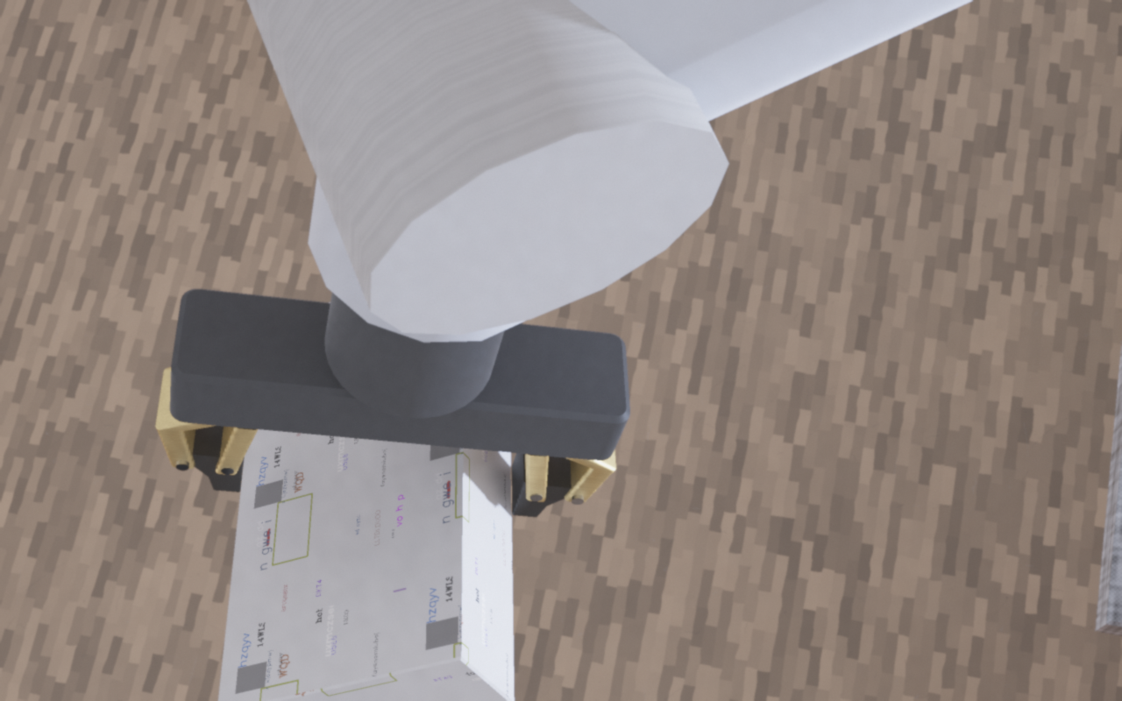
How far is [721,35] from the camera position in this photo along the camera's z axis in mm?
359

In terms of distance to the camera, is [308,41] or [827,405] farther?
[827,405]

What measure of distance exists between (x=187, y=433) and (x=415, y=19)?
212 millimetres

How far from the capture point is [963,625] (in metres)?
1.780

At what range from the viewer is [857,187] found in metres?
1.968

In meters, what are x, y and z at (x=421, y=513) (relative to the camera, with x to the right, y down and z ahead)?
(-0.048, 0.056, 0.530)

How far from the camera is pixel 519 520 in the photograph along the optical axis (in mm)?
1870

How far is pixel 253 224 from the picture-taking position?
80.01 inches

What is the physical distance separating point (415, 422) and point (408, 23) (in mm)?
175

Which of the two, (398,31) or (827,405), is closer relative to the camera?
(398,31)

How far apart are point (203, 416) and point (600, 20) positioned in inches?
8.11

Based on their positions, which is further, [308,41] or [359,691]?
[359,691]

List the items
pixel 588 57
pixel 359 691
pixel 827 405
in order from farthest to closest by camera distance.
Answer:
pixel 827 405 → pixel 359 691 → pixel 588 57

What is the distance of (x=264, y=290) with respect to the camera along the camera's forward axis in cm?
200.0

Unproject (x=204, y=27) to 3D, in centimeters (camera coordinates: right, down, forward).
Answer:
(-49.3, -44.7, 213.7)

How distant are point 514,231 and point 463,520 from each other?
0.173m

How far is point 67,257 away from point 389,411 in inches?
66.19

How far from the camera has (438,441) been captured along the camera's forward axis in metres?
0.507

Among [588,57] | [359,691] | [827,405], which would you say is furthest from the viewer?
[827,405]

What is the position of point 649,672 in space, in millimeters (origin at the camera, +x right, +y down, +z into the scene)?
(103, 374, 1797)

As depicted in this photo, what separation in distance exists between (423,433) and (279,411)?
0.155ft

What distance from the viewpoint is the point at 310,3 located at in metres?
0.371

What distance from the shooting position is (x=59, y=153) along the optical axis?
6.872 ft
